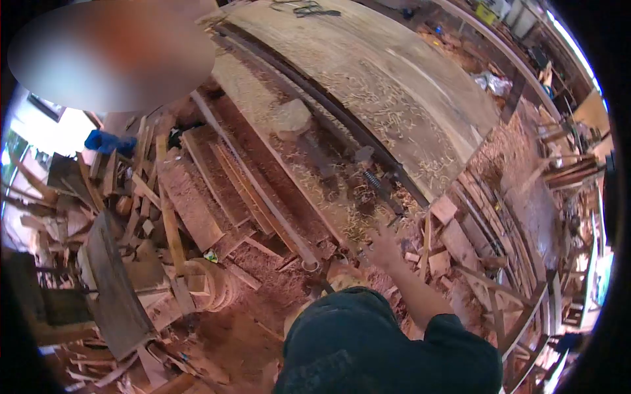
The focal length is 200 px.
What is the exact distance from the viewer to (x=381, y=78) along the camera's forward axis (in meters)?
0.684

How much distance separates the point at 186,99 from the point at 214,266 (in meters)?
1.880

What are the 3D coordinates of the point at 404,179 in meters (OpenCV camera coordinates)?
(0.292, -0.065, 0.582)

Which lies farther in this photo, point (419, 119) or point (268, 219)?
point (268, 219)

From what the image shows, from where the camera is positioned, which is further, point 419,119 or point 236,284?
point 236,284

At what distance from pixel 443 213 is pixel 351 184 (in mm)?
1151

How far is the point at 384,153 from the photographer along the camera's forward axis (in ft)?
1.947

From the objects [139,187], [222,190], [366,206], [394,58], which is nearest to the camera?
[366,206]

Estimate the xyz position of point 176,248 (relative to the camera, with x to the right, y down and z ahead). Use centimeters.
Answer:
(-87.7, 31.7, 108.4)

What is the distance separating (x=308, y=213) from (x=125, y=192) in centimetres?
211.3

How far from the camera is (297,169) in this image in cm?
67.8

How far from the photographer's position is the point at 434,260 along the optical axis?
4.239 feet

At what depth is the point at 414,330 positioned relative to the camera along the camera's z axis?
348 millimetres

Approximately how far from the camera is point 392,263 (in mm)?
470

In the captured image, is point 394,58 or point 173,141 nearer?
point 394,58

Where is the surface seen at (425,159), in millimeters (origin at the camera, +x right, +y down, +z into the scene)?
(392, -138, 598)

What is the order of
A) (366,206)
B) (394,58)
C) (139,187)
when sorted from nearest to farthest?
(366,206), (394,58), (139,187)

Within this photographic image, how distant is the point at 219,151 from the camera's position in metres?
1.269

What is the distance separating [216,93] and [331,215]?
154.3cm

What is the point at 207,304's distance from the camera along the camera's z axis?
40.44 inches

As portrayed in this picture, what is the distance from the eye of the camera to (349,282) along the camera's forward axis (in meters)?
0.595

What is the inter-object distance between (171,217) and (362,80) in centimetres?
143.2

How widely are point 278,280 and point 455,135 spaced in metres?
1.314
